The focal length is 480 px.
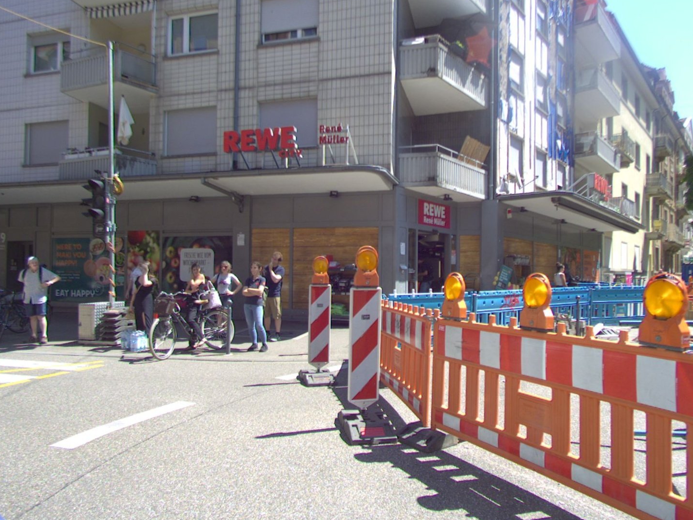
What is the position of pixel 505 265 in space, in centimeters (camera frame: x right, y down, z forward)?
(465, 15, 1402)

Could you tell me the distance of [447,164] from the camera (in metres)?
12.1

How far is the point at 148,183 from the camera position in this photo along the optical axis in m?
12.0

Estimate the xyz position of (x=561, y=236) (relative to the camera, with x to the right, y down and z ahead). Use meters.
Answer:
(8.18, -0.86, 18.20)

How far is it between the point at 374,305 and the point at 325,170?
6.79 meters

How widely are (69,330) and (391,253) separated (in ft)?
27.0

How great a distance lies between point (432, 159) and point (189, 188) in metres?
6.25

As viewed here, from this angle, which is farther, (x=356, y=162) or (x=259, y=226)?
(x=259, y=226)

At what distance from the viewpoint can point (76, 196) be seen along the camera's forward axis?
45.1 ft

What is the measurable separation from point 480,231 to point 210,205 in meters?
7.88

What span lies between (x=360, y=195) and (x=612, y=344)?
6.72m

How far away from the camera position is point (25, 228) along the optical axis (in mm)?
15531

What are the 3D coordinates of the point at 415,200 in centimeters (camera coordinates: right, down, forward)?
(178, -150, 1238)

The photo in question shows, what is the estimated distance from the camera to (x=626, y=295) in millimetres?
11971

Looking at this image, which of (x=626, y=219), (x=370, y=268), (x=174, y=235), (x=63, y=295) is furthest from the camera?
(x=626, y=219)

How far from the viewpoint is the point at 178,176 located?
1156 centimetres

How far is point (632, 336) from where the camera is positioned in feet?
37.3

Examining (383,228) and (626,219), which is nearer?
(383,228)

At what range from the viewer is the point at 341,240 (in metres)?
12.5

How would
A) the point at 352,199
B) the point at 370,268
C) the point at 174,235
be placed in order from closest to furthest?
1. the point at 370,268
2. the point at 352,199
3. the point at 174,235

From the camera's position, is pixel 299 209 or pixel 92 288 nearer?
pixel 299 209

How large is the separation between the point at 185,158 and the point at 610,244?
21.3 meters

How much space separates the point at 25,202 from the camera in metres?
14.9
